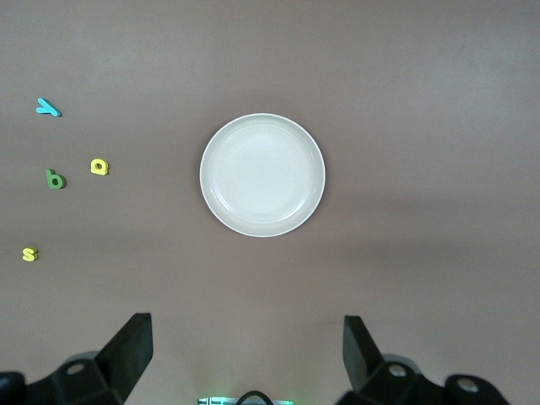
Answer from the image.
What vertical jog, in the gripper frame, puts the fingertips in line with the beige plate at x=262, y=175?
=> Up: 6.3 centimetres
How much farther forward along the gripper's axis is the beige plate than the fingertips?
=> Around 38.1 centimetres
